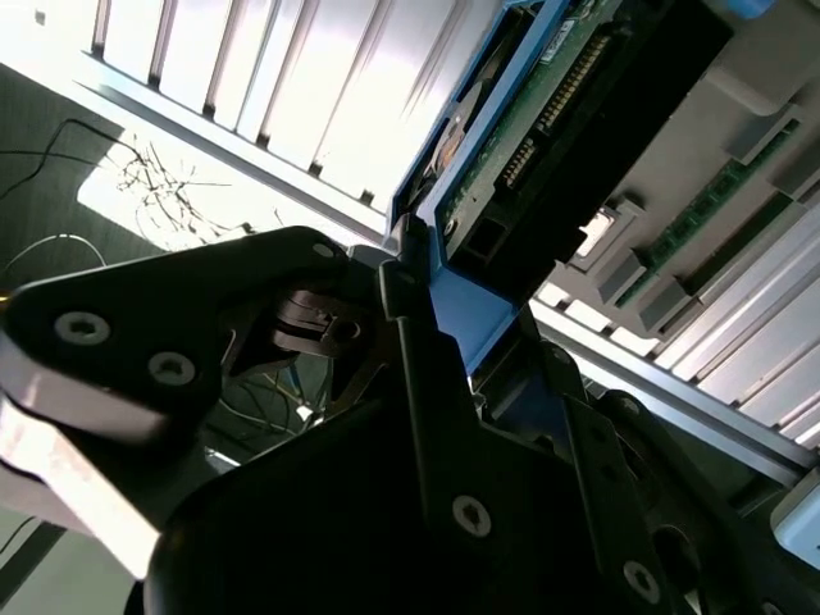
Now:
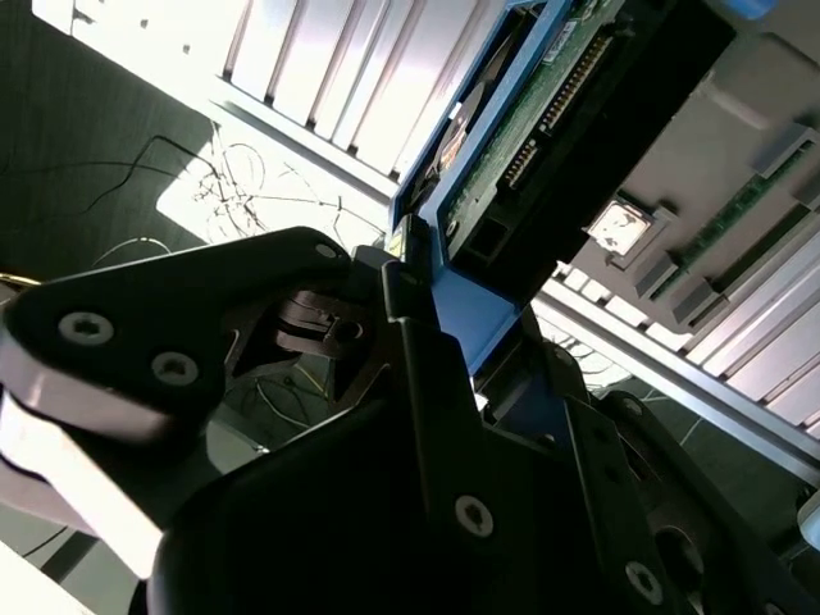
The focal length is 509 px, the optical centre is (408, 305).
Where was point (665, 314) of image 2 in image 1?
[632, 319]
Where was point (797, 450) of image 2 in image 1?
[769, 451]
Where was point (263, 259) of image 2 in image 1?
on the gripper
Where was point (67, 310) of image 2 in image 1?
on the gripper
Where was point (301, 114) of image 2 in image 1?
[197, 99]
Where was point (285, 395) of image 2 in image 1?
[236, 390]
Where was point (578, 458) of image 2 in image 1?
on the gripper
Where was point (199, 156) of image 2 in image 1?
[120, 141]
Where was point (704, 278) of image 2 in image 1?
[673, 277]
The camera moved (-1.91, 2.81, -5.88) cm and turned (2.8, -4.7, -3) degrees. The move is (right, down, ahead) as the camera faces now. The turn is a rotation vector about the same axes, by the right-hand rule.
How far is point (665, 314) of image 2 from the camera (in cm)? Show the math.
Match in image 1: (632, 319)
Lens distortion: small
With the camera's turn undone = (632, 319) rotated by (-2.8, 4.7, 3) degrees = (683, 358)
Shift in y = 358 - 314 = 44 px
Pixels from centre = 358 - 305 = 53 px
Depth = (focal length · move down - pixels from centre · move ahead) / shift = (509 · 2.81 - 53 · (-5.88)) / 44 = (1430.29 - (-311.64)) / 44 = 1741.93 / 44 = 39.6 cm
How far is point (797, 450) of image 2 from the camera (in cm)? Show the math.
Match in image 1: (769, 451)
Lens distortion: small
With the camera's turn undone = (769, 451) rotated by (-2.8, 4.7, 3) degrees = (833, 510)
Shift in y = 510 - 450 = 60 px
Pixels from centre = 510 - 305 = 205 px
Depth = (focal length · move down - pixels from centre · move ahead) / shift = (509 · 2.81 - 205 · (-5.88)) / 60 = (1430.29 - (-1205.4)) / 60 = 2635.69 / 60 = 43.9 cm
